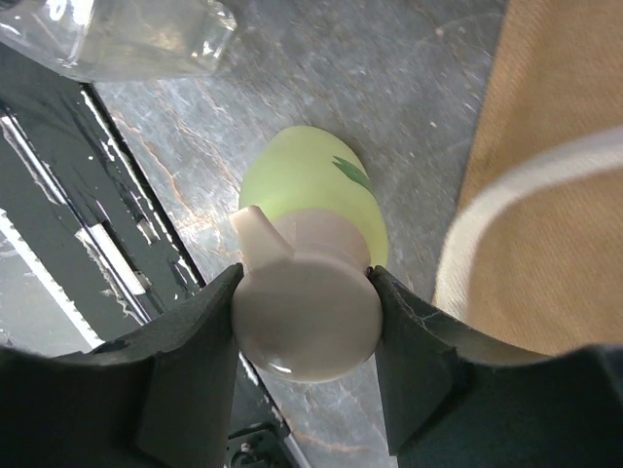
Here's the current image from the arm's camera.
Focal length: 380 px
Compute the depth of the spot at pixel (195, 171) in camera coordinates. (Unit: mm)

About 294 millimeters

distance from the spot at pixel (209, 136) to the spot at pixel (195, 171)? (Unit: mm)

About 29 millimeters

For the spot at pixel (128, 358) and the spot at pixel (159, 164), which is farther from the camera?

The spot at pixel (159, 164)

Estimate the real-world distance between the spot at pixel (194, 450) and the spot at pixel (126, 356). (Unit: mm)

About 34 millimeters

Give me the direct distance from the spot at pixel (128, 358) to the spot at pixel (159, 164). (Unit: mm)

About 256 millimeters

